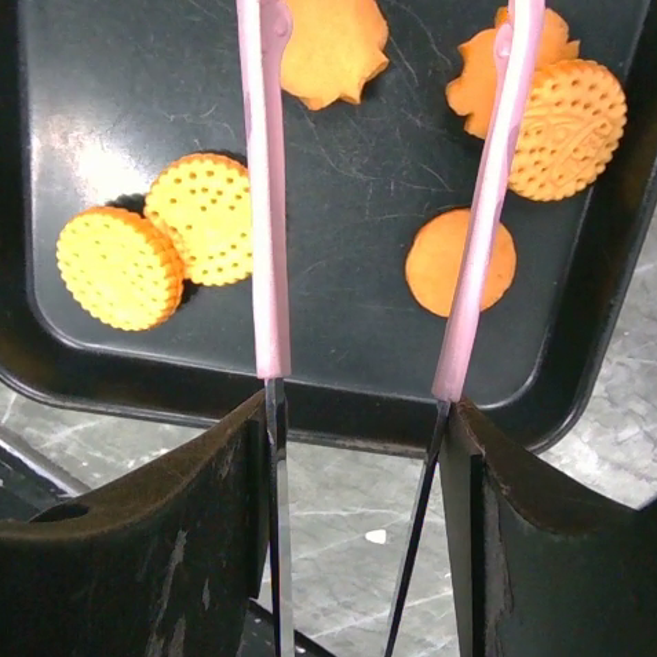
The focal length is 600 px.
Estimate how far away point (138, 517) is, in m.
0.069
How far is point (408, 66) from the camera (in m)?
0.211
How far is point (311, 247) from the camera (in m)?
0.234
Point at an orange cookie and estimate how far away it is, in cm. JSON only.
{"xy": [575, 110], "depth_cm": 19.7}
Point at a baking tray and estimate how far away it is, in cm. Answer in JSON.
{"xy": [88, 86], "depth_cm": 21.1}
